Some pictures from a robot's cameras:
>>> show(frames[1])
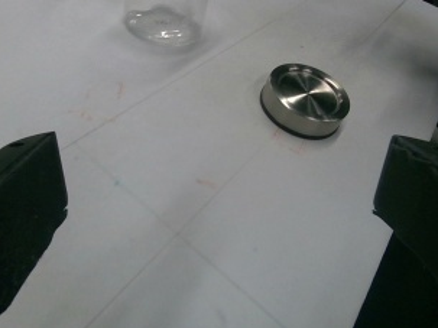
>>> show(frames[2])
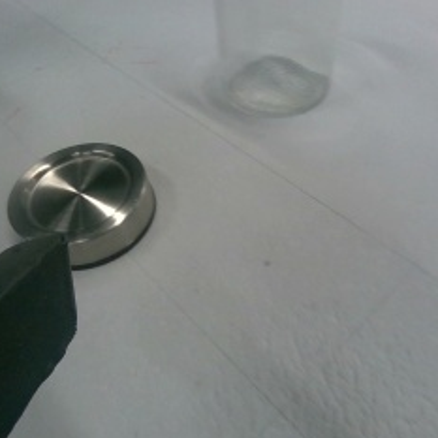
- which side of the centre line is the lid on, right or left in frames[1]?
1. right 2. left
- 1
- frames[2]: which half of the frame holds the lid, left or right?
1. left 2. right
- 1
